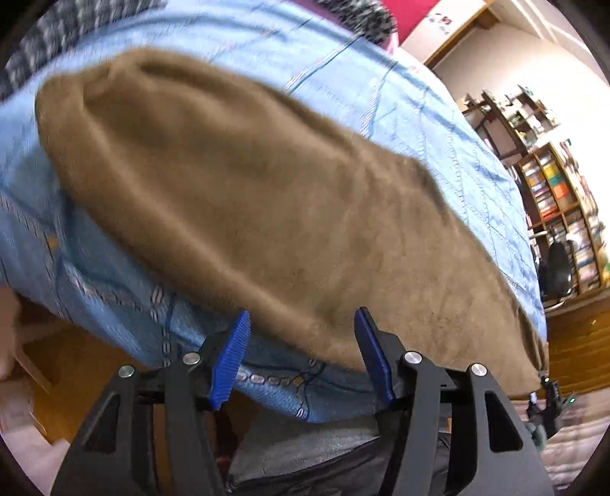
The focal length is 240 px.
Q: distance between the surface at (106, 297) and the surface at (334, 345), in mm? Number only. 179
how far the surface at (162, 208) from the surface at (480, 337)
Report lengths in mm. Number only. 384
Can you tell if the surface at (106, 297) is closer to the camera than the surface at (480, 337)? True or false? true
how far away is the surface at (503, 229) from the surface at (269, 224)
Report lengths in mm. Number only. 686
